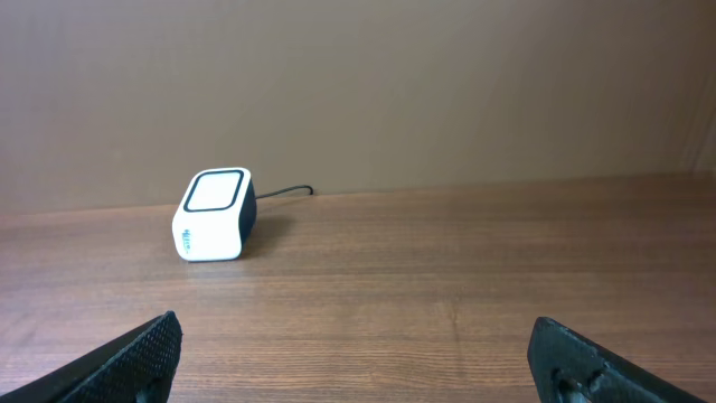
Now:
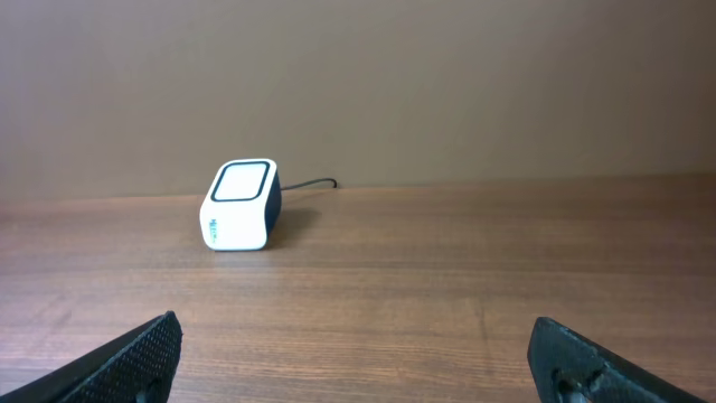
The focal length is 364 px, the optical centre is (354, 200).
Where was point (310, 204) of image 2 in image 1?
[286, 212]
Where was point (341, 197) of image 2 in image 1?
[317, 204]
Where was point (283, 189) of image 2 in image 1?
[258, 198]
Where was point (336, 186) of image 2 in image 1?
[312, 193]
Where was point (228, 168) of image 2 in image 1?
[201, 177]
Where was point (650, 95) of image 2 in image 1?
[611, 100]
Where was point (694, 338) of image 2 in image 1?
[651, 331]
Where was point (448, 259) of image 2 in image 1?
[422, 263]
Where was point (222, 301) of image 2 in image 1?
[195, 313]
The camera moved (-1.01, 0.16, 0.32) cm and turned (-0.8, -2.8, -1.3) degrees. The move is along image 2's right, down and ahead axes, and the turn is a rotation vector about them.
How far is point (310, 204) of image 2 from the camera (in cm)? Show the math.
In image 1: (286, 212)
Lens distortion: small
With the camera's turn undone = (286, 212) rotated by (0.8, 2.8, 1.3) degrees = (304, 206)
Disparity in x = 304 - 310 = -6 px, too small to triangulate
Depth by eye ~ 59.8 cm
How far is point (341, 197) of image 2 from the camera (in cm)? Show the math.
In image 1: (317, 204)
Lens distortion: small
With the camera's turn undone = (317, 204) rotated by (0.8, 2.8, 1.3) degrees = (335, 198)
Disparity in x = 335 - 341 = -6 px, too small to triangulate
Depth by eye ~ 61.0 cm
